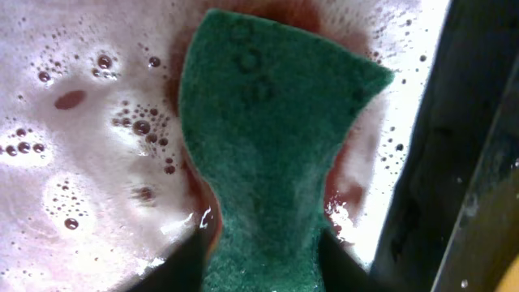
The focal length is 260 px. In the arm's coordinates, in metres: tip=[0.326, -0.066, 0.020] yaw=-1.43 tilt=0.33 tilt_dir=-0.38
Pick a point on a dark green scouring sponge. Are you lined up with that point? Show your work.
Dark green scouring sponge: pixel (278, 89)
Spot straight below the gripper: (259, 240)
Gap right in the picture ≈ 0.004 m
Gap up in the picture ≈ 0.053 m
Picture right, in the arm's axes = (cos(yaw), sin(yaw)) = (cos(-1.43), sin(-1.43)) = (0.140, -0.990)
Picture up, in the arm's axes = (-sin(yaw), cos(yaw)) = (0.990, 0.140)
Move = gap right × picture right + gap up × picture up = 0.004 × (0.140, -0.990) + 0.053 × (0.990, 0.140) = (0.053, 0.003) m
Target = tip + move = (0.326, -0.066) + (0.053, 0.003) = (0.379, -0.063) m
Length of the move = √(0.053² + 0.003²) = 0.053 m
Lined up (within 0.02 m)? 0.053 ≥ 0.02, so no
